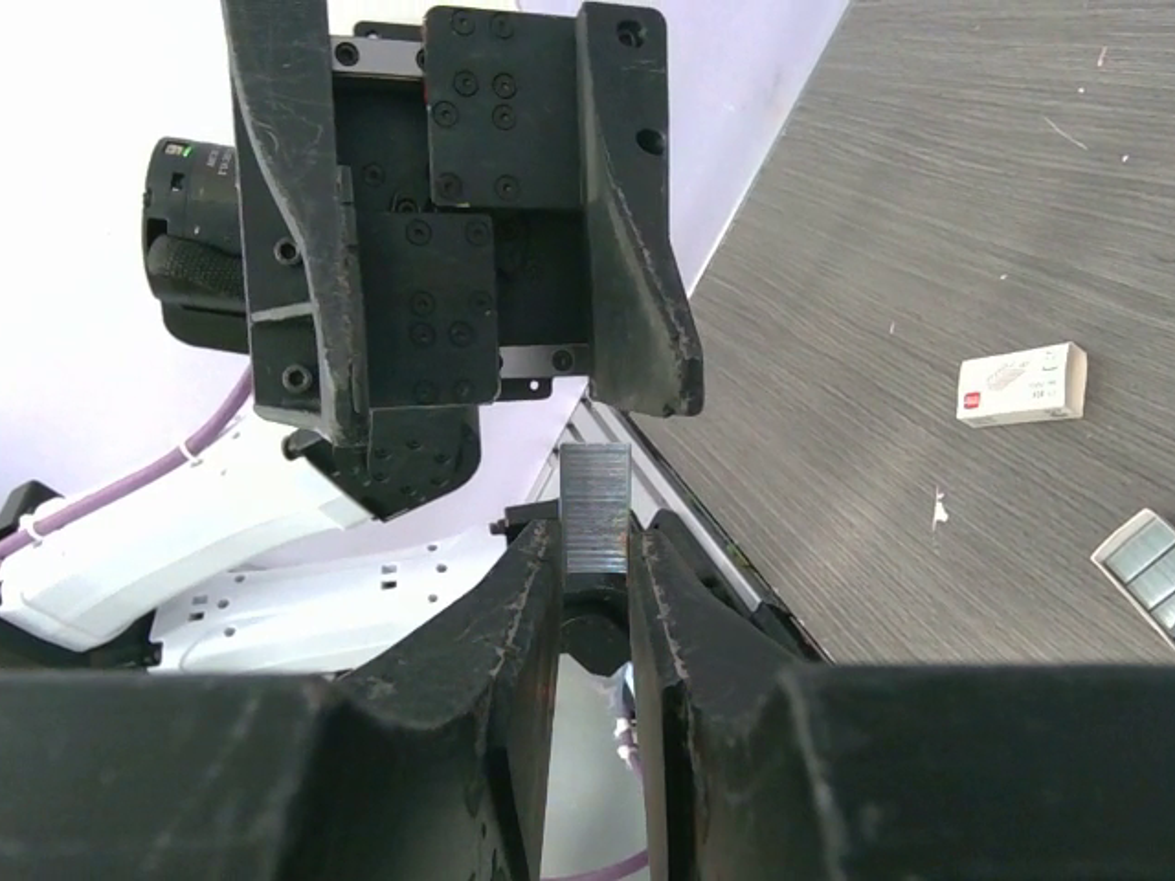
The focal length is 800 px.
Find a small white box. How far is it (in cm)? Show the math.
Location: (1021, 386)
Edge pixels: (1018, 353), (1024, 422)
Size in pixels = √((1024 − 1018)² + (422 − 353)²) = 69 px
True size ≈ 3.3 cm
Distance from the camera = focal length × true size / size in pixels = 800 × 3.3 / 69 = 38.3 cm
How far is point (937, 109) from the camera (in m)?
0.49
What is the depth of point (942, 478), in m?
0.41
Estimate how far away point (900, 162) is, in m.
0.50
